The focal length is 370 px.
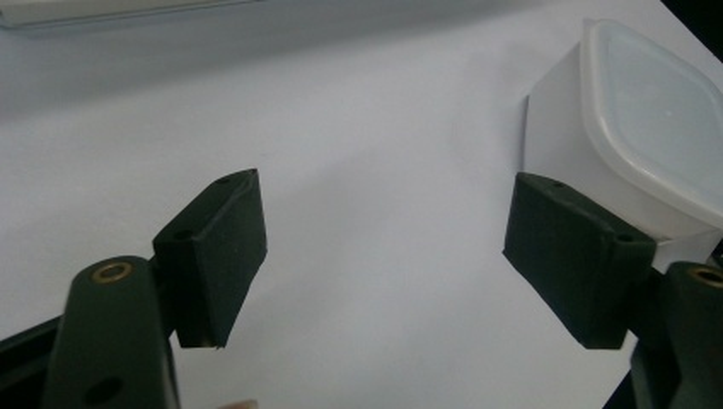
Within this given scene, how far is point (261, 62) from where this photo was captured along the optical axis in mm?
207

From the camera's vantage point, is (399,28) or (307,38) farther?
(399,28)

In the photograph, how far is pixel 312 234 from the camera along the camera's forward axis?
0.575 feet

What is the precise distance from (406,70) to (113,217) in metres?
0.188

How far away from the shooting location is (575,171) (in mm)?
211

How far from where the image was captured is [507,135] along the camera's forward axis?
9.98 inches

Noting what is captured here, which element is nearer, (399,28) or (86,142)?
(86,142)

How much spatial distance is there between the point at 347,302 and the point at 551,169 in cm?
15.0

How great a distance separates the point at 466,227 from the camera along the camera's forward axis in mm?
209

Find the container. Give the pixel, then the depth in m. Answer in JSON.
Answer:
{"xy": [655, 109], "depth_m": 0.212}

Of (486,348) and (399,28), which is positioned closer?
(486,348)

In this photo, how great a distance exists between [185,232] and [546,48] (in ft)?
1.130

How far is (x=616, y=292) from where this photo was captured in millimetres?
77

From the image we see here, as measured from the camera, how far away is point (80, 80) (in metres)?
0.166

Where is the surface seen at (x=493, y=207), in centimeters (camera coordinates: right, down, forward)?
(7.9, 0.1, 22.2)

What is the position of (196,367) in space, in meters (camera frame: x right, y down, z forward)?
(-0.061, 0.061, 0.137)

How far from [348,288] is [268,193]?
59 millimetres

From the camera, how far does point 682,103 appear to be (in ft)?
0.738
